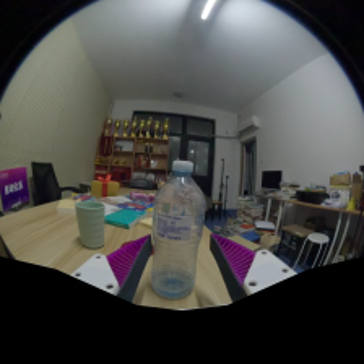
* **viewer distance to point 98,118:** 8.5ft
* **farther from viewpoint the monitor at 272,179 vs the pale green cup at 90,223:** the monitor
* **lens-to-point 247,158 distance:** 12.7ft
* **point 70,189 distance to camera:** 4.3ft
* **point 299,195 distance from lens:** 4.4ft
